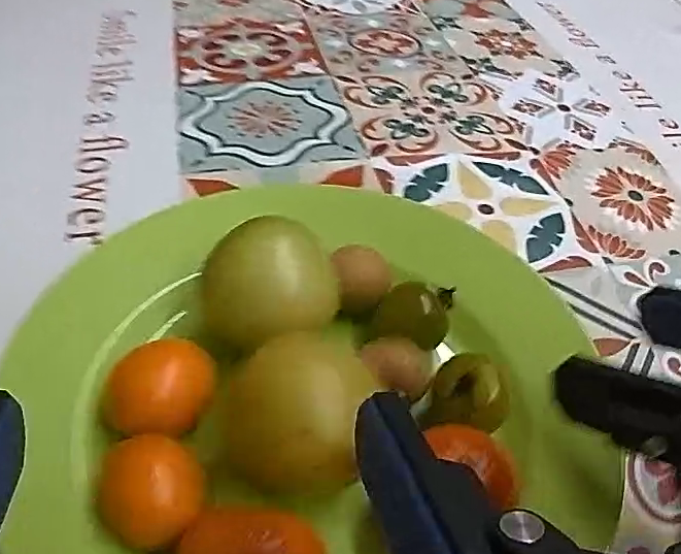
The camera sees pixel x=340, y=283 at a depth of 23.7 cm.
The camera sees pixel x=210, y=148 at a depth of 33.1 cm.
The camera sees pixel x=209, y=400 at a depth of 20.2 cm.
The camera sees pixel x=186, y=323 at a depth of 23.9 cm.
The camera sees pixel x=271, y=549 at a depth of 15.0 cm.
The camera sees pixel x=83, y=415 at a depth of 19.9 cm.
